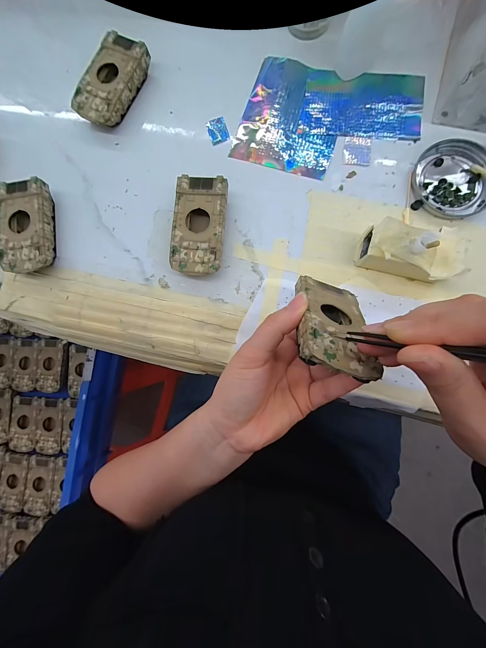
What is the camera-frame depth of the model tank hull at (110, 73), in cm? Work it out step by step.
Edge pixels: (136, 40), (89, 122)
Real size across the line of sight ≈ 10.5 cm
Size in the image = √((136 - 89)² + (122 - 40)²) = 95 px
Focal length ≈ 260 px
Depth = focal length · real size / size in the image = 260 · 10.5 / 95 = 28.7 cm
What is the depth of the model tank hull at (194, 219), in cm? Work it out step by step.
Edge pixels: (203, 177), (193, 276)
Real size across the line of sight ≈ 10.2 cm
Size in the image = √((203 - 193)² + (276 - 177)²) = 100 px
Depth = focal length · real size / size in the image = 260 · 10.2 / 100 = 26.5 cm
